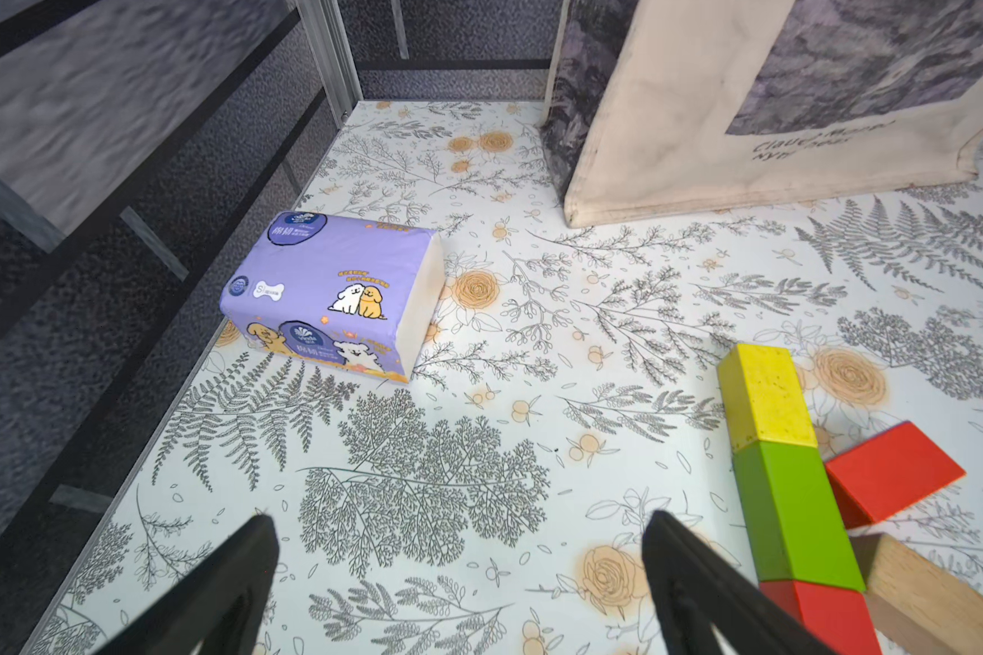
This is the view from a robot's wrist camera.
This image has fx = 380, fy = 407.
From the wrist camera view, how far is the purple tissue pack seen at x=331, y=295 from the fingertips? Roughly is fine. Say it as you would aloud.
one hundred eighty-three millimetres
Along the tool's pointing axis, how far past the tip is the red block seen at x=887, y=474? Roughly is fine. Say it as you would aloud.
seventy-four millimetres
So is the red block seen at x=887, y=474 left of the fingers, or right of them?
right
